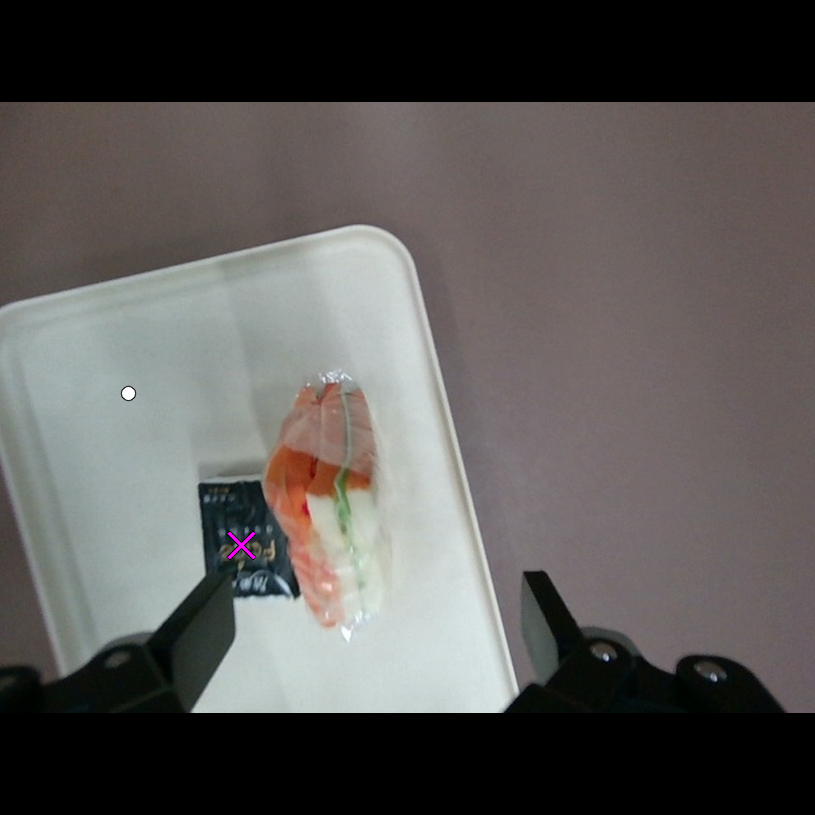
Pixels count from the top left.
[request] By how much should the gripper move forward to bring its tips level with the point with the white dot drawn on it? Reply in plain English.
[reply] The axial distance from the jaws to the point with the white dot drawn on it is 149mm.
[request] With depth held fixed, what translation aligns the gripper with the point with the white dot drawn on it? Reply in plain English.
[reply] The planar move that aligns the end effector with the point with the white dot drawn on it is 165mm left and 43mm up.
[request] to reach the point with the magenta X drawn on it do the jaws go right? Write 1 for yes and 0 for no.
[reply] 0
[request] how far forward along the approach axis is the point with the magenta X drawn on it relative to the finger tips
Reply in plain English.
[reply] Along the gripper's pointing direction, the point with the magenta X drawn on it lies ahead of the fingertips by 120mm.
